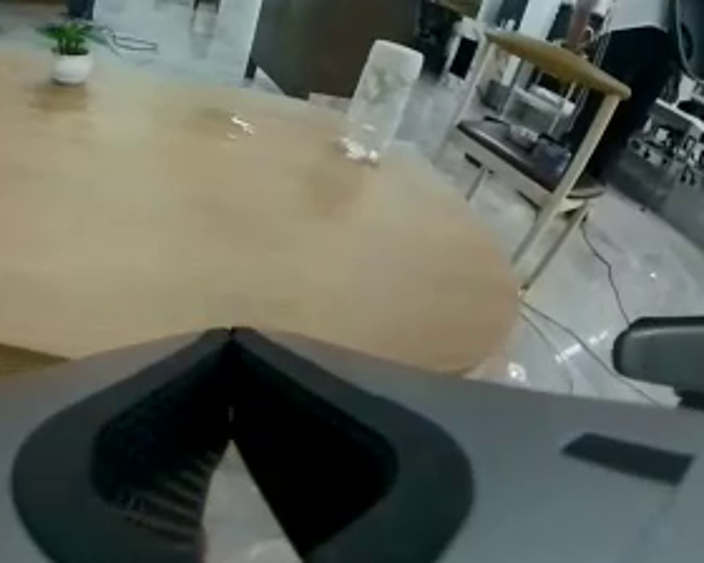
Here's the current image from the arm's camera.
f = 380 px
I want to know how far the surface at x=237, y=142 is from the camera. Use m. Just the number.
0.39
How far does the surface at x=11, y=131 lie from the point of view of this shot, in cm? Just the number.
24
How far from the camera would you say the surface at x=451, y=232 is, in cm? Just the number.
42
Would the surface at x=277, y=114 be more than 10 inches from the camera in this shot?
Yes
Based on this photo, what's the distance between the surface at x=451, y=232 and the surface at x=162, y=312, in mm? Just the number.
310
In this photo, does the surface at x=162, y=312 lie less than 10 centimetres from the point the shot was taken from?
No
